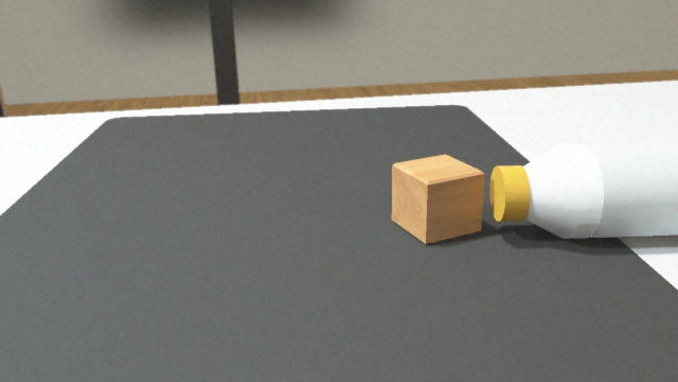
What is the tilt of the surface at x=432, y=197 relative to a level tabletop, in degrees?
90
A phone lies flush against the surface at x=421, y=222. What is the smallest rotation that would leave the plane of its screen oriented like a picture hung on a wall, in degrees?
0
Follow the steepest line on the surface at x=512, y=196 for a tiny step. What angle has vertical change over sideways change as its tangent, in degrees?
75
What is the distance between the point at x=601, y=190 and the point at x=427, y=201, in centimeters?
9
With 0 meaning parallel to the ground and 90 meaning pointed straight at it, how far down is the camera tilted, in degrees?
21
